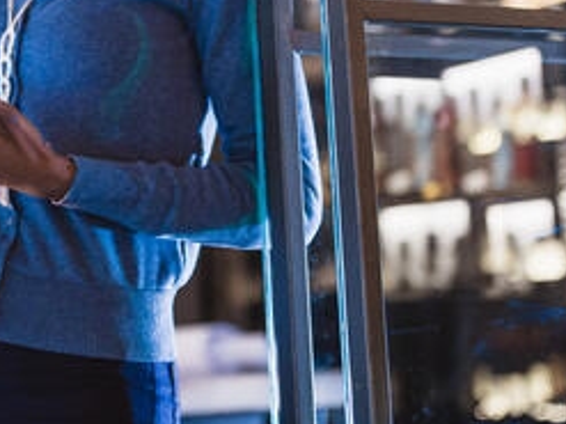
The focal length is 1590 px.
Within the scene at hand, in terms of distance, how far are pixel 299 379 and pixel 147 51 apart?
44cm

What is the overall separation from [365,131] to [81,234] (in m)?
0.44

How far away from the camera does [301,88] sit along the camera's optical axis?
175cm

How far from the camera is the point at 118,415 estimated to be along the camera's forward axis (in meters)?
1.42

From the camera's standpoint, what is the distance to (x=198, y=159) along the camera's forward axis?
62.1 inches

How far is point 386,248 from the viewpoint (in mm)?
1969

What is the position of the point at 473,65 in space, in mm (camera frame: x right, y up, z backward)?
(233, 182, -1991)

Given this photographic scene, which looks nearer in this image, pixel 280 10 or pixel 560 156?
pixel 280 10

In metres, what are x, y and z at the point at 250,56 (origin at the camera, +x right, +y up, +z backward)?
(-0.03, 0.16, -1.60)

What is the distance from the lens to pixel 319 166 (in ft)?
5.99

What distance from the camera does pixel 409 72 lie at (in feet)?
6.30

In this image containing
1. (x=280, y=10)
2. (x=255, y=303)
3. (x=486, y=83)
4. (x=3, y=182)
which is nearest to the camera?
(x=3, y=182)

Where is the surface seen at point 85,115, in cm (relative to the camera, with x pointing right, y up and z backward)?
(-19, 9, -150)

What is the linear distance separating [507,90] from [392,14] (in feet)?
0.95

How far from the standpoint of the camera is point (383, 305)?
1810 mm

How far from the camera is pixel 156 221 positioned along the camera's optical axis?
1435 millimetres

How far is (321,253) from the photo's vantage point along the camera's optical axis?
183 centimetres

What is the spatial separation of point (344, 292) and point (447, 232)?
449 millimetres

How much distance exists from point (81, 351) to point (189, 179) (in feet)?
0.61

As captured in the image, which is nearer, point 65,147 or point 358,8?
point 65,147

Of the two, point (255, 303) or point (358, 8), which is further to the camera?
point (255, 303)

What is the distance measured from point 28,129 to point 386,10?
1.99 ft

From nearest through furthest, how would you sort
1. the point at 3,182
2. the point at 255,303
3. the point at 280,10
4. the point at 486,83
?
the point at 3,182 → the point at 280,10 → the point at 486,83 → the point at 255,303
